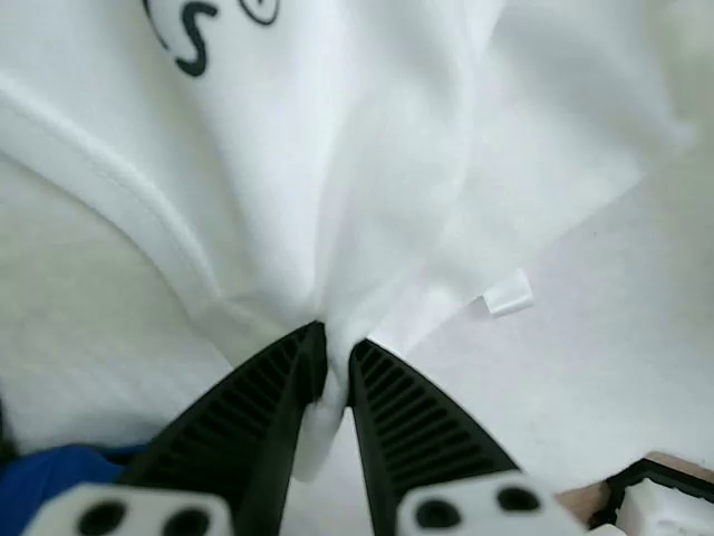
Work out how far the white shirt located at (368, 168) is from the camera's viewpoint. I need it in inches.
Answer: About 5.6in
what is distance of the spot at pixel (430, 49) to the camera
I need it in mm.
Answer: About 128mm
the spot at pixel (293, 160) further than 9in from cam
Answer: No
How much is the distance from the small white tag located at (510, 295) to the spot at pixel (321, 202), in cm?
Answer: About 6.3cm
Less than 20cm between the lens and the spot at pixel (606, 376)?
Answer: Yes
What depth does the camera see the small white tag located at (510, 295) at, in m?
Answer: About 0.152m
